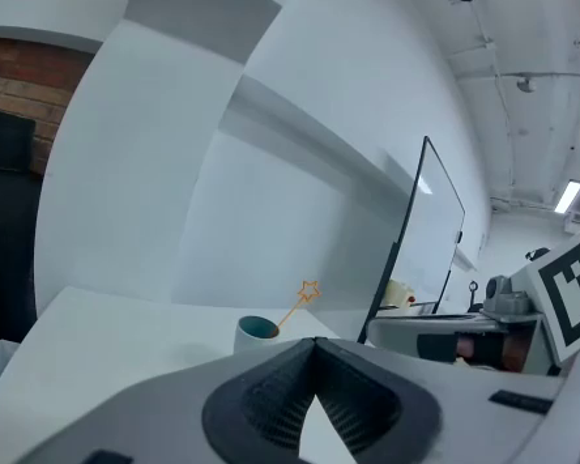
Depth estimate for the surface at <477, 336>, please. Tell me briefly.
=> Its depth is about 8.5 cm.
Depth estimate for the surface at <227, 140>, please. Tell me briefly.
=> Its depth is about 68.6 cm.
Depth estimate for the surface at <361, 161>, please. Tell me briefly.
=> Its depth is about 89.3 cm.
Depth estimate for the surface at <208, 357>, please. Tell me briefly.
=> Its depth is about 36.0 cm.
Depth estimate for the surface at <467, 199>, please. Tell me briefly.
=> Its depth is about 185.7 cm.
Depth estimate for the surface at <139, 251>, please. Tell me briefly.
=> Its depth is about 45.6 cm.
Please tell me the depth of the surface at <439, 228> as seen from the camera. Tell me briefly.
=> About 106.6 cm from the camera.
